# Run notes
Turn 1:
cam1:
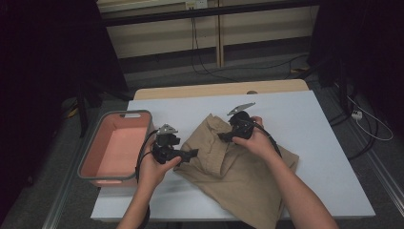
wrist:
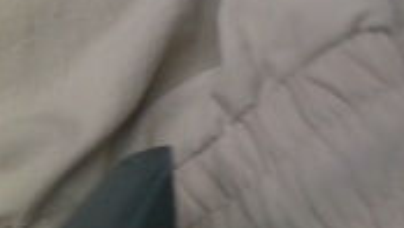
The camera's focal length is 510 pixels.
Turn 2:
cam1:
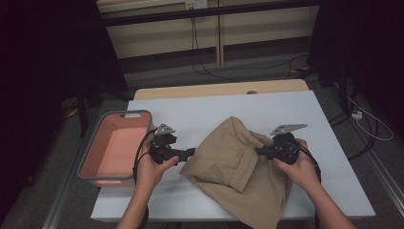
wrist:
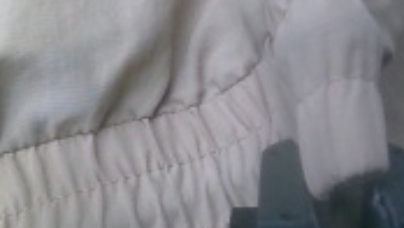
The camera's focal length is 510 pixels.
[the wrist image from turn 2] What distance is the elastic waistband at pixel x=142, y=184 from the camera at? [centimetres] Around 16.5 cm.
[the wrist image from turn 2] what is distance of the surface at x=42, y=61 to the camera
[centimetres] Around 18.4 cm.
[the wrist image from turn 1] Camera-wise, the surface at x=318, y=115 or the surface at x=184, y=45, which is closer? The surface at x=318, y=115.
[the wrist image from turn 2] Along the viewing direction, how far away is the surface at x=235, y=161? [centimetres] Around 15.8 cm.
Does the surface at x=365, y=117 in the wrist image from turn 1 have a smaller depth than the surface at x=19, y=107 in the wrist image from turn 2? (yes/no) Yes.
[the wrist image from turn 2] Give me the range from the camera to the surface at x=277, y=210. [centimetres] Around 7.9 cm.
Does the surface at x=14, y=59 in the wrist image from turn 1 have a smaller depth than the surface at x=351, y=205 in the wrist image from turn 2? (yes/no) No.
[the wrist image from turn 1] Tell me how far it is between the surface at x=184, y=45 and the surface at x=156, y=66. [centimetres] Around 1.2 cm.
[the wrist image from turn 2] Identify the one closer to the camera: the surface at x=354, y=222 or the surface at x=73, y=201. The surface at x=354, y=222.
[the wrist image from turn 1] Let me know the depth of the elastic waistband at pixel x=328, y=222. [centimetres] Around 9.4 cm.
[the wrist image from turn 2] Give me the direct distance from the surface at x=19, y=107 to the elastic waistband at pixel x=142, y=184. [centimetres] Around 5.1 cm.
